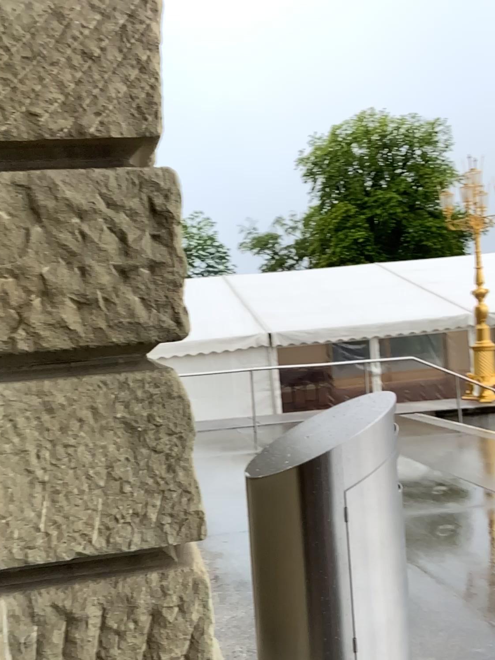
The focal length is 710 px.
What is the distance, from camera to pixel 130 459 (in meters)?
1.75

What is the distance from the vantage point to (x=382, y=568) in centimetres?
211

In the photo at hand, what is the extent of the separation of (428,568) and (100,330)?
3129 millimetres

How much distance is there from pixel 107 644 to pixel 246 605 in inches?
97.8

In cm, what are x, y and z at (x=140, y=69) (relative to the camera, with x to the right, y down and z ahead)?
(-26, -64, 176)

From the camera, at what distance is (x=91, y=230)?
1.73 meters

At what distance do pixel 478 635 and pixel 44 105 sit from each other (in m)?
2.97

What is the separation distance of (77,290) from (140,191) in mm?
286

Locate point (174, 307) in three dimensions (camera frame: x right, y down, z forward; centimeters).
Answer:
(-18, -6, 178)

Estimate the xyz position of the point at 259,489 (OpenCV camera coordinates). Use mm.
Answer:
(38, 495, 2178)

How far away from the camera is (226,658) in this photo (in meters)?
3.29

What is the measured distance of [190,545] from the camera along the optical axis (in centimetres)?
179

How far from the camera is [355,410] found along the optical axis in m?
2.24

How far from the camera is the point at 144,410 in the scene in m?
1.76

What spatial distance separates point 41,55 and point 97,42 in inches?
5.4

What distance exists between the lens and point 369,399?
87.8 inches

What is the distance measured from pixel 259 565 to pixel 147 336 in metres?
0.88

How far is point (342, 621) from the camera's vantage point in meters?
2.05
